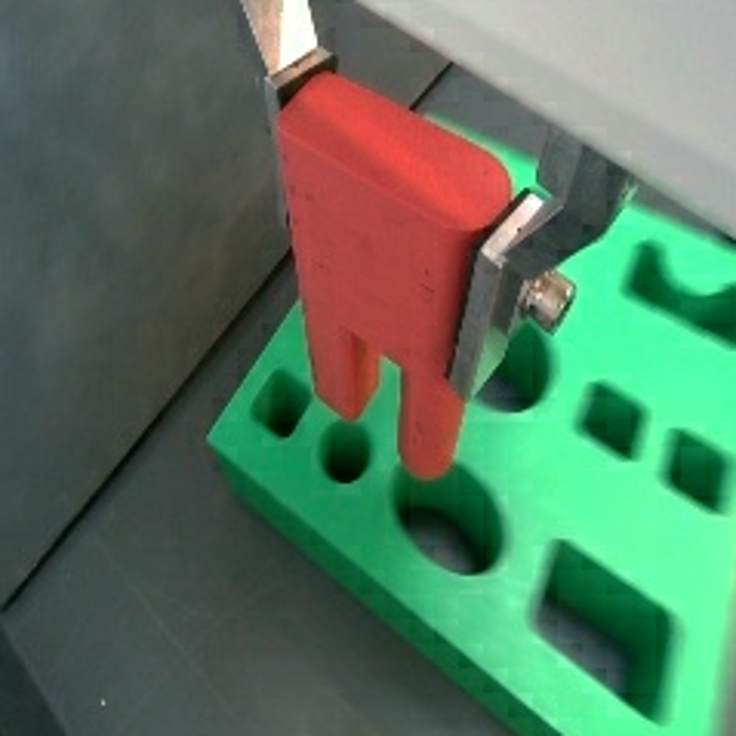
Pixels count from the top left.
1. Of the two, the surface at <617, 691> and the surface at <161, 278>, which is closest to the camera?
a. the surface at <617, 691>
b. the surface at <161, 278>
a
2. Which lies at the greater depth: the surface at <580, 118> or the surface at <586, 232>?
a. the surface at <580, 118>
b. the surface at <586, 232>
b
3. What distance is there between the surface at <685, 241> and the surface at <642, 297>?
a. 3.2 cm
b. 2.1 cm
a
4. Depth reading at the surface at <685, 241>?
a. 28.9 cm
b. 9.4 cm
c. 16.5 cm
a
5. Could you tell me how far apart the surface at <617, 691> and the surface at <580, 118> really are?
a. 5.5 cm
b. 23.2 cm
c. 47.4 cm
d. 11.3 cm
b
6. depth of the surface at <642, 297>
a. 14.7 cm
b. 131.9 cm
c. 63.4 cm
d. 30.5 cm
d
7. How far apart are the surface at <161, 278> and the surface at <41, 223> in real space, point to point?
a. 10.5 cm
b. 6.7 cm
b
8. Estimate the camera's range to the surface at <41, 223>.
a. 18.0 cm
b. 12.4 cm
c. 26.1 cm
c
